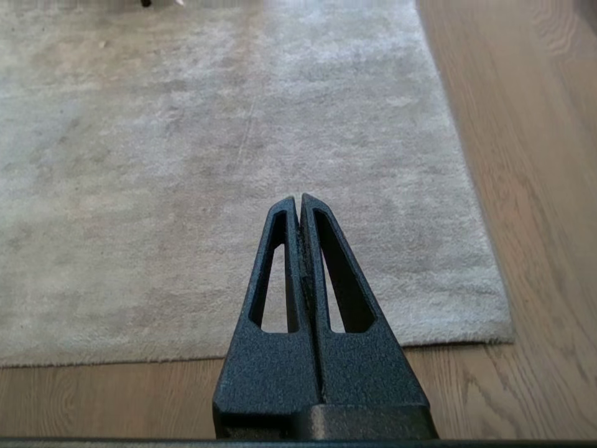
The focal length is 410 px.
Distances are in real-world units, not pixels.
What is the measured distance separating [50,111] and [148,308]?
591 mm

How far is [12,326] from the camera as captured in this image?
2.283 feet

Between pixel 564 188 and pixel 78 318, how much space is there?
0.960 m

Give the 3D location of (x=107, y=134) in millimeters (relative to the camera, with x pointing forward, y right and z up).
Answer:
(902, -445, 209)

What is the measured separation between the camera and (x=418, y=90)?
949 millimetres

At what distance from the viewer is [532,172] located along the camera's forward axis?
2.776ft

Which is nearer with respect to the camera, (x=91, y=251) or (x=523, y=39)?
(x=91, y=251)

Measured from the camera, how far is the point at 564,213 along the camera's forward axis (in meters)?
0.801

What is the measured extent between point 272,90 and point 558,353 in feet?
2.512

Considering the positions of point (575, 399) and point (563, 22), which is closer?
point (575, 399)

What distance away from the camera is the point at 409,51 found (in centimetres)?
101.2

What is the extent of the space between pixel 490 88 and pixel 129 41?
36.06 inches

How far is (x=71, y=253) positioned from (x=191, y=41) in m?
0.634

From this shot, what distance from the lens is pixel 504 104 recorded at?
934 millimetres

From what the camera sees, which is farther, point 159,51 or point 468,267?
point 159,51

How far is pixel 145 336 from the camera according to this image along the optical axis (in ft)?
2.251

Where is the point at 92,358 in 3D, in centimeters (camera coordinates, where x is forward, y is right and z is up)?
(67.2, -36.4, -23.7)

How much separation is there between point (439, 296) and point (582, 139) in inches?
19.18

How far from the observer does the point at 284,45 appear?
1.031 meters

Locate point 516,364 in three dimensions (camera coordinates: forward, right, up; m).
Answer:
(0.672, 0.349, -0.228)

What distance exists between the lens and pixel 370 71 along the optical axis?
38.59 inches
